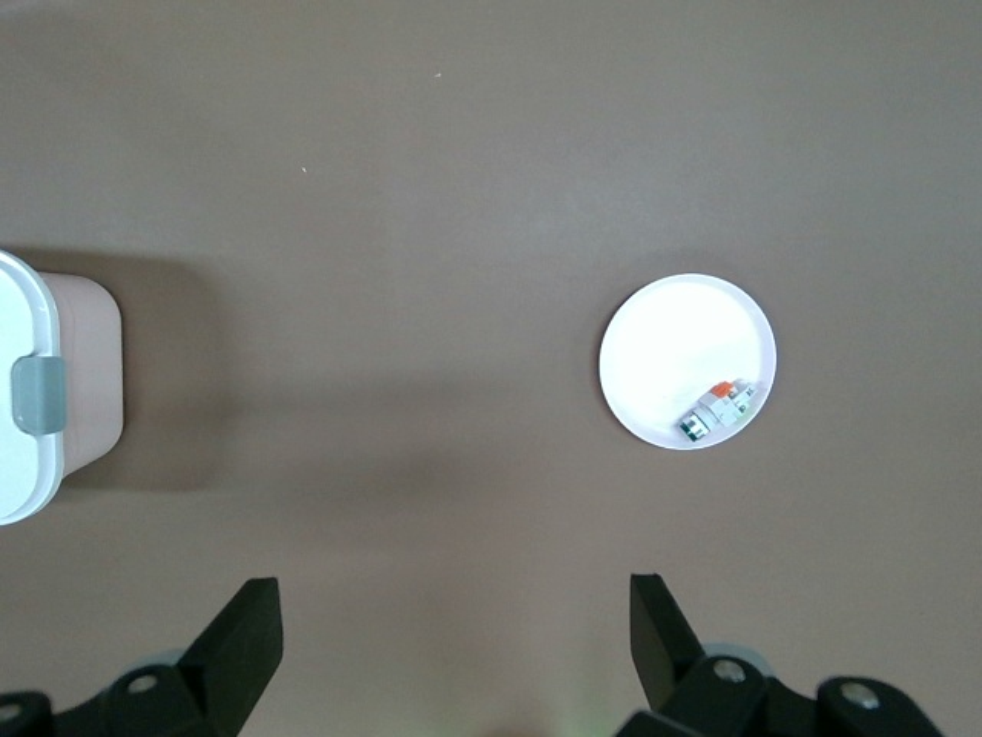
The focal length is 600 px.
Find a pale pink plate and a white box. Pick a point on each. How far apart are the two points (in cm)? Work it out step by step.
Pale pink plate: pixel (660, 347), depth ≈ 62.8 cm
White box: pixel (23, 386), depth ≈ 48.2 cm
Gap in the image plane ≈ 56.3 cm
Depth gap = 62.8 - 48.2 = 14.6 cm
Straight-line distance = √(gap in the image plane² + depth gap²) = √(56.3² + 14.6²) = 58.2 cm
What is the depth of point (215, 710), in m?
0.115
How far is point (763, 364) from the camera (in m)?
0.626
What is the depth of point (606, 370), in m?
0.627
